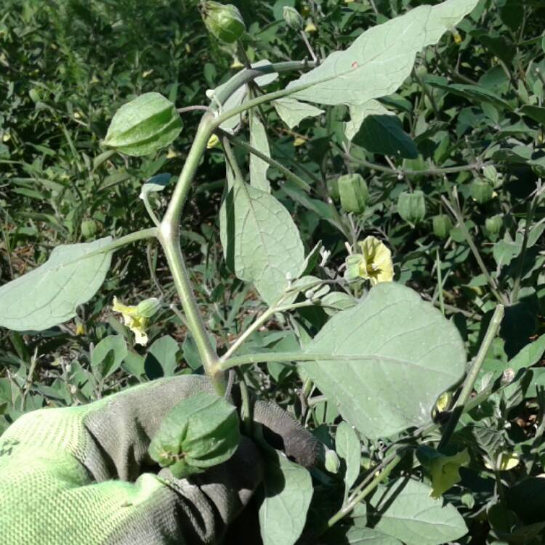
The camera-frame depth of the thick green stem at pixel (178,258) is 0.44 m.
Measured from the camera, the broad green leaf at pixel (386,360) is 0.40 m away.
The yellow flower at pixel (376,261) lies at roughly 0.54 m from the camera.
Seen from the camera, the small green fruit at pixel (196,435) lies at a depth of 0.41 m.
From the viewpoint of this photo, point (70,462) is 0.44 m away.
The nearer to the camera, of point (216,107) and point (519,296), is point (216,107).
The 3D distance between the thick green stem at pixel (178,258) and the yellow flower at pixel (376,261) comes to 0.13 m.
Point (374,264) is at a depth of 0.54 m.
